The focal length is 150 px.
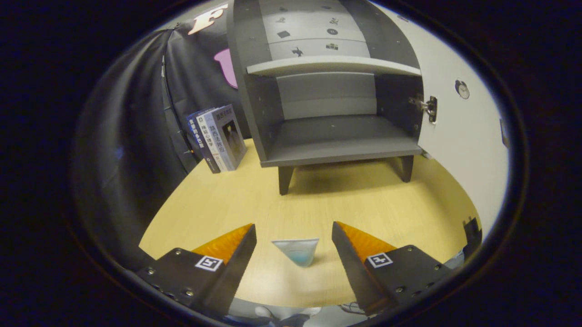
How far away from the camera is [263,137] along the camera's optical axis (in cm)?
28.8

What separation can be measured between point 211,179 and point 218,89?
477mm

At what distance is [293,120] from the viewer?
0.509m

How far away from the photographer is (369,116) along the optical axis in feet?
1.498

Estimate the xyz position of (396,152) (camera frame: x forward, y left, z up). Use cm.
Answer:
(25.5, -21.3, 4.1)

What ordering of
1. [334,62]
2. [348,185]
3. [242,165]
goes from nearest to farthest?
[334,62]
[348,185]
[242,165]

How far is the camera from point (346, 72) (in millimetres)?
384

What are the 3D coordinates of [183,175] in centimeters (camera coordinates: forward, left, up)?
(73.0, 66.9, -4.0)

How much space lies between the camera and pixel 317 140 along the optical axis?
34.2 centimetres

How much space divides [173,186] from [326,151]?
930mm

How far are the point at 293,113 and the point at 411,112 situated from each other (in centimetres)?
39.8

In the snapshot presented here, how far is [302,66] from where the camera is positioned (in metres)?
0.220

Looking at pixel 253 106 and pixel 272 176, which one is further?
pixel 272 176

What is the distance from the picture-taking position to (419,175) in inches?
13.20

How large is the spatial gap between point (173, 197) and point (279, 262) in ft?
1.580

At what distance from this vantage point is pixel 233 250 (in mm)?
87

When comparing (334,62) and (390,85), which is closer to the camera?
(334,62)
